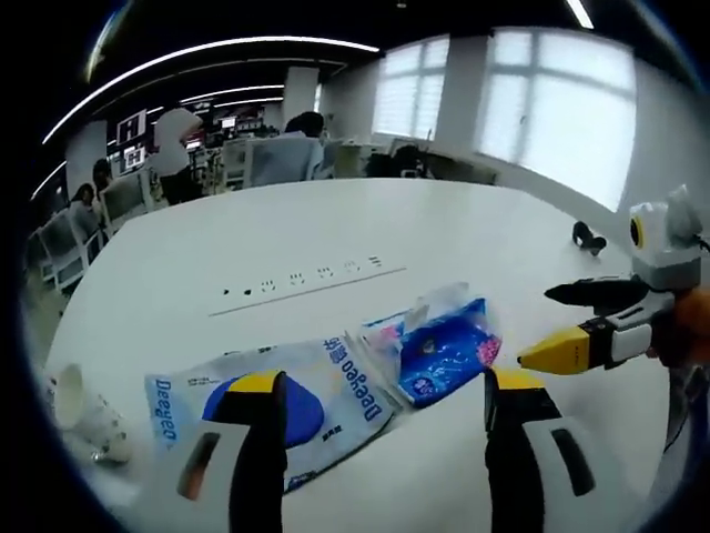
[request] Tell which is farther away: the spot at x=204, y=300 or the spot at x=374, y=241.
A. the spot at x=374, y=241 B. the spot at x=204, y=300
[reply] A. the spot at x=374, y=241
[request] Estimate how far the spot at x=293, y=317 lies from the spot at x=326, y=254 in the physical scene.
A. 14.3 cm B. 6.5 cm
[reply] A. 14.3 cm
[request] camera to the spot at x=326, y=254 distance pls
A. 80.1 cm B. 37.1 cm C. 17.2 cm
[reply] B. 37.1 cm
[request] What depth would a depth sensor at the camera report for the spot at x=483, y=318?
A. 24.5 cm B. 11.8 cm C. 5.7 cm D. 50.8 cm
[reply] A. 24.5 cm
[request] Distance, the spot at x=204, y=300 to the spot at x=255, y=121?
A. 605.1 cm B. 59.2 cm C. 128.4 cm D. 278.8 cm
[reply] A. 605.1 cm
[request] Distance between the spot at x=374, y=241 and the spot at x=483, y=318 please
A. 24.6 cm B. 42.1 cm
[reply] A. 24.6 cm
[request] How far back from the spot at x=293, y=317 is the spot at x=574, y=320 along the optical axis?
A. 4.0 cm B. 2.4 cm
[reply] A. 4.0 cm
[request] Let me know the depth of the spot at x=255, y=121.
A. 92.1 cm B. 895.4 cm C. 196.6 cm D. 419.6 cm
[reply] D. 419.6 cm
